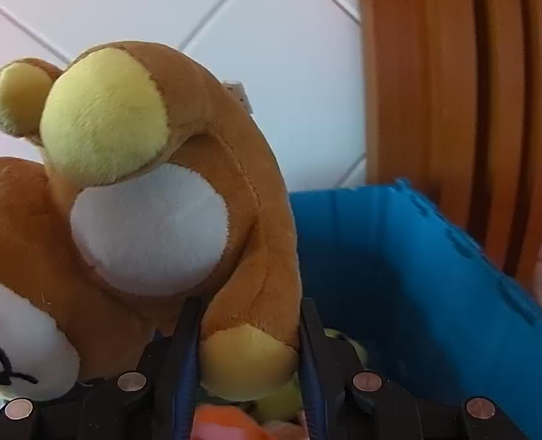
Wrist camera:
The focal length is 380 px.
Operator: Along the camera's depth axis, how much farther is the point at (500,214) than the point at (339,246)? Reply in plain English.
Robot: Along the optical axis, the point at (500,214) is offset behind the point at (339,246) by 12.5 cm.
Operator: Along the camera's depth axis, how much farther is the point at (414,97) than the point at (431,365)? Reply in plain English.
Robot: Along the optical axis, the point at (414,97) is offset behind the point at (431,365) by 20.4 cm.
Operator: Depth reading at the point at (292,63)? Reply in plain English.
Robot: The point at (292,63) sits 65.3 cm from the camera.
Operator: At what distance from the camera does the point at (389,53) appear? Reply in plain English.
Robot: The estimated depth of the point at (389,53) from the camera is 56.9 cm.
